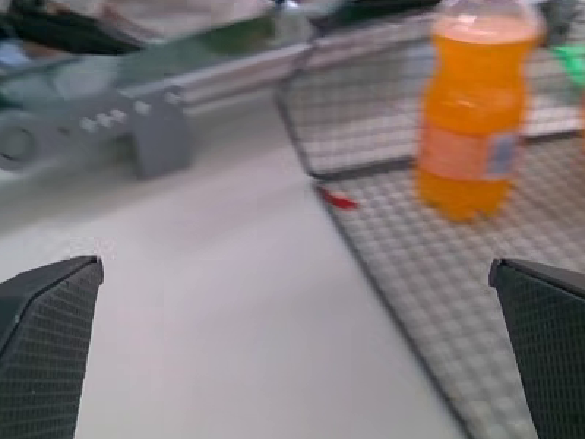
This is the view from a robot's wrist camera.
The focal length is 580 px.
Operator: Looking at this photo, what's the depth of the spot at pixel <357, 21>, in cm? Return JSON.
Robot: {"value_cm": 49.1}
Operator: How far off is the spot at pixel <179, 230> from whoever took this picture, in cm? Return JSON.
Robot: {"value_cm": 36.5}
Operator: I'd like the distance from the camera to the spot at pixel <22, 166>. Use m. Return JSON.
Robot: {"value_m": 0.366}
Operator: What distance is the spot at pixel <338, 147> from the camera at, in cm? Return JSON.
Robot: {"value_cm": 44.3}
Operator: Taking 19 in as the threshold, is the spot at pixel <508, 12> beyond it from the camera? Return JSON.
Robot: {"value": false}
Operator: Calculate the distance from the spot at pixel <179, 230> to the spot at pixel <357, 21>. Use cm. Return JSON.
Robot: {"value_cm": 24.8}
